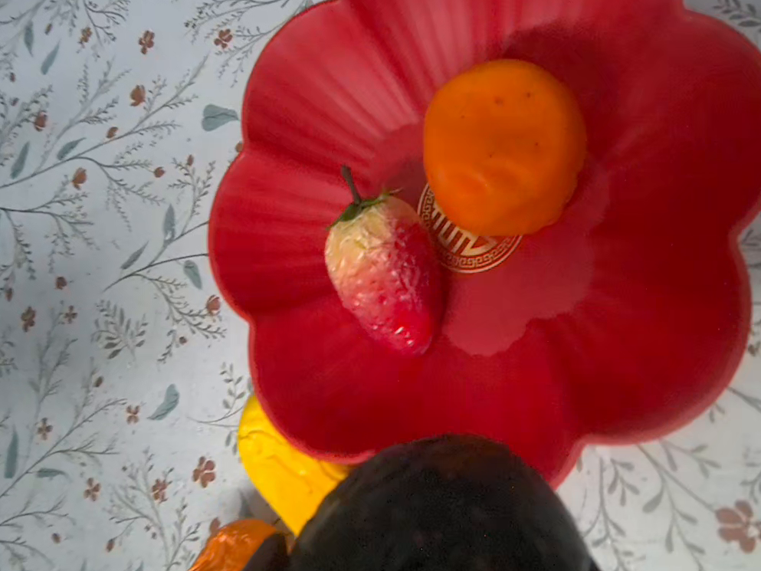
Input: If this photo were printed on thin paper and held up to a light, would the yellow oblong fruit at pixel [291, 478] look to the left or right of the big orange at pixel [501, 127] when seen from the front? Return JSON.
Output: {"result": "left"}
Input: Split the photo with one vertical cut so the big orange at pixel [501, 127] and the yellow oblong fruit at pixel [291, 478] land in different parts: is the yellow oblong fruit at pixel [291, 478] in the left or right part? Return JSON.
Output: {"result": "left"}
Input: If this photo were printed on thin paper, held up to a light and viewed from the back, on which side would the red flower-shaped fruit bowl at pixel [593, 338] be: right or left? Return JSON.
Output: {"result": "left"}
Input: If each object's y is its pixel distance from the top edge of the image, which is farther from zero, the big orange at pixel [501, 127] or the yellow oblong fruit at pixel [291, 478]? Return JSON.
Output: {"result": "the yellow oblong fruit"}
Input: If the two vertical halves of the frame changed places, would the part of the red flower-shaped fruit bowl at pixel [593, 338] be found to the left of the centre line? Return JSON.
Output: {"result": "yes"}
